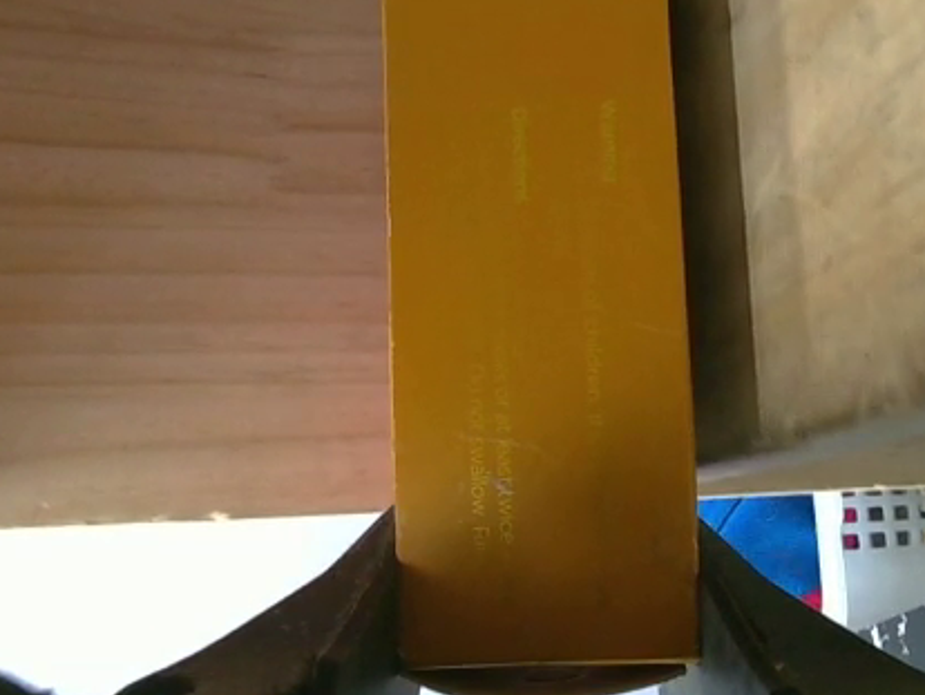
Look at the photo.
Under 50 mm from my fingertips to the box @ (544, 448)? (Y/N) Y
